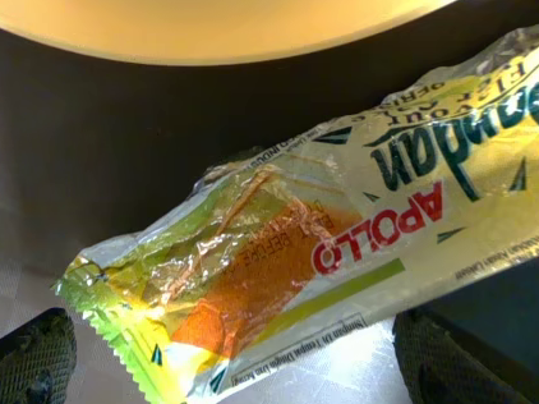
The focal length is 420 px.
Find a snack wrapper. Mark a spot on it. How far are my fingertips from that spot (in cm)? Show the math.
Where the fingertips would meet: pixel (227, 329), depth ~ 9.5 cm
Snack wrapper: pixel (440, 186), depth ~ 8.0 cm
Forward = object depth - fingertip depth = 8.0 - 9.5 = -1.5 cm
Right of the fingertips ~ 4.1 cm
Down from the fingertips ~ -3.3 cm
Straight-line distance = sqrt(forward**2 + right**2 + down**2) = sqrt((-1.5)**2 + 4.1**2 + (-3.3)**2) = 5.5 cm
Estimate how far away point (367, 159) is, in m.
0.082
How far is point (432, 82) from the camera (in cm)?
8.6
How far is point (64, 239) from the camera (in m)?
0.109
